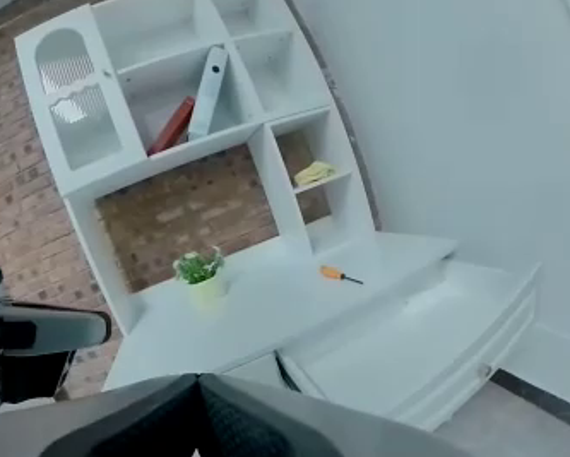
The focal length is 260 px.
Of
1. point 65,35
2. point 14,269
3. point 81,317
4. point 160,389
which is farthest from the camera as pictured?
point 14,269

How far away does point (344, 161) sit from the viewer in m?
0.999

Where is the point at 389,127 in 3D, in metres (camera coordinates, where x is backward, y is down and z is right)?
(-1.146, -0.439, 0.472)

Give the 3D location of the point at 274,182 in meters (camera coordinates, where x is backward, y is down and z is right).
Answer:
(-0.966, -0.171, -0.035)

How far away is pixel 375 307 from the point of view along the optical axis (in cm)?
62.6

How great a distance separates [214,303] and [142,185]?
0.590 m

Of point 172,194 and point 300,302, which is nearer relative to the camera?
point 300,302

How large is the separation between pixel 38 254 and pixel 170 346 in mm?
804

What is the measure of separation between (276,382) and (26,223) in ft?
3.812

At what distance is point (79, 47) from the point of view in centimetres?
57.9

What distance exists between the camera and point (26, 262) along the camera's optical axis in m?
0.740

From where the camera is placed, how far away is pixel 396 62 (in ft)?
3.142

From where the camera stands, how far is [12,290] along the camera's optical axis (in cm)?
70.6

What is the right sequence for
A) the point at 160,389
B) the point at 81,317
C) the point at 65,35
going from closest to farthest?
the point at 160,389 → the point at 81,317 → the point at 65,35

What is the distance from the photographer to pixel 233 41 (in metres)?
0.806

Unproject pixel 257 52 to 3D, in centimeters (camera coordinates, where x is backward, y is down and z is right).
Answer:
(-95.2, -70.8, -7.1)

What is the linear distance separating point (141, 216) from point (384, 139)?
113.4 centimetres

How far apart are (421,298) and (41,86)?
1.304 m

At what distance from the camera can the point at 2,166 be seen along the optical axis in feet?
2.240

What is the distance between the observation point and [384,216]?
1398 millimetres

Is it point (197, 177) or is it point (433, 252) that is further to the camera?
point (197, 177)

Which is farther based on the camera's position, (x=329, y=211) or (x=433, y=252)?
(x=329, y=211)

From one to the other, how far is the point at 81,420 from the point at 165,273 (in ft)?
3.513
